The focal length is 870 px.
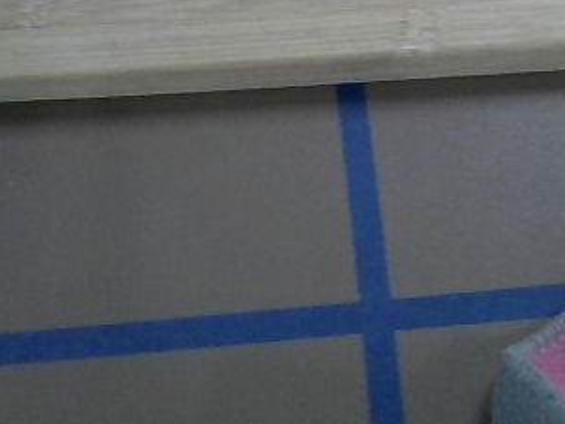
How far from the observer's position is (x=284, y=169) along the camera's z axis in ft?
0.953

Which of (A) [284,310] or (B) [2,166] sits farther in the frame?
(B) [2,166]

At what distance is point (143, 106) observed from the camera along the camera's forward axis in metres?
0.306

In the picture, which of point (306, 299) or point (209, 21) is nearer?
point (306, 299)

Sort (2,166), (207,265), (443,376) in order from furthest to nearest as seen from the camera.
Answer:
1. (2,166)
2. (207,265)
3. (443,376)

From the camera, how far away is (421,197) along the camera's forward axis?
281mm

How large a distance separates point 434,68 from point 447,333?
0.089 m

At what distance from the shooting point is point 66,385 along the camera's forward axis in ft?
0.898

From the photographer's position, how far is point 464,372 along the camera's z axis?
259 mm

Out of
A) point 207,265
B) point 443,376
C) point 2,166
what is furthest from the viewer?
point 2,166

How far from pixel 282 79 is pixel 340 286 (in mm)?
74

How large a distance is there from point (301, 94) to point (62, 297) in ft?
0.336

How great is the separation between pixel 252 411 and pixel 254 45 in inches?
4.66

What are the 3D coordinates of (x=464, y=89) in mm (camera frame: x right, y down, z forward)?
(63, -42, 293)

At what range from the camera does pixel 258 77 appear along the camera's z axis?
29.5 cm

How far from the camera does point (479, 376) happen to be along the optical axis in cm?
25.8

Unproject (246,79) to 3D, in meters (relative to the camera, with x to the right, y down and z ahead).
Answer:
(-0.012, -0.045, 0.297)

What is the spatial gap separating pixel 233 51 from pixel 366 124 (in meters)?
0.051

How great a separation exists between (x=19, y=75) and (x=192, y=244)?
83 millimetres

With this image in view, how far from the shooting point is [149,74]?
29.6 centimetres

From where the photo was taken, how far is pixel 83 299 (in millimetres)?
283

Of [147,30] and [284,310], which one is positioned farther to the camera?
[147,30]

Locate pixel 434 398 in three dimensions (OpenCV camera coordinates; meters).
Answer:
(0.045, 0.055, 0.258)
